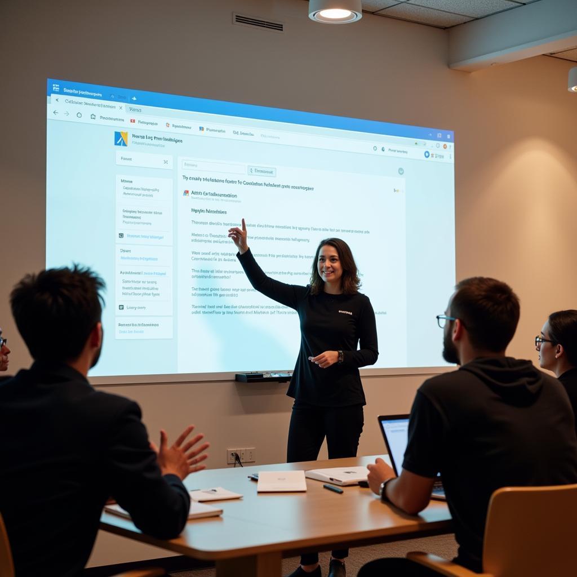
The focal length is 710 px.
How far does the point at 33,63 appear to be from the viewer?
145 inches

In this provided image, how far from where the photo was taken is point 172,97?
409 cm

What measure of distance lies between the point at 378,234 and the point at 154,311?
1.67 m

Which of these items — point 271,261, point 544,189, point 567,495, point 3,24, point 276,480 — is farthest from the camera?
point 544,189

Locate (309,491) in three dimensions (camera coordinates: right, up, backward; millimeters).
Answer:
(68, -670, -2348)

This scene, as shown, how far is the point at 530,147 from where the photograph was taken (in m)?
5.70

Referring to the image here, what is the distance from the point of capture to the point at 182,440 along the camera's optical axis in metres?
1.95

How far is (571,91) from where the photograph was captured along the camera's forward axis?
18.4 ft

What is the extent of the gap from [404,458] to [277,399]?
2.44m

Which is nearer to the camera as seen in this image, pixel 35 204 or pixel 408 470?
pixel 408 470

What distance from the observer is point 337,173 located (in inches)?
183

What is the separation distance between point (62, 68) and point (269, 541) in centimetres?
292

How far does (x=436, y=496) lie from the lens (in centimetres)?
225

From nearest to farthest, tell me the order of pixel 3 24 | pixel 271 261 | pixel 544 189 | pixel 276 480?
pixel 276 480, pixel 3 24, pixel 271 261, pixel 544 189

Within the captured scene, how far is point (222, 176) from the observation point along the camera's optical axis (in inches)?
166

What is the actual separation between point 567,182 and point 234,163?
3145 mm

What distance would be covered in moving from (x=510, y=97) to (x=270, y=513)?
14.9 ft

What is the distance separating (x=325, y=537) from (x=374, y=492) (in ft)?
1.60

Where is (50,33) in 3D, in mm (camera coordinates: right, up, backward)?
(-1249, 1338, -3725)

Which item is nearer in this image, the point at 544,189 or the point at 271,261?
the point at 271,261

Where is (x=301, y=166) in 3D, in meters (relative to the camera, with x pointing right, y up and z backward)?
(0.08, 0.78, -4.52)

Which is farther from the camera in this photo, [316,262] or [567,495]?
[316,262]

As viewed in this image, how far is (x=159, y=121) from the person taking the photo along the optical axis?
13.2 feet
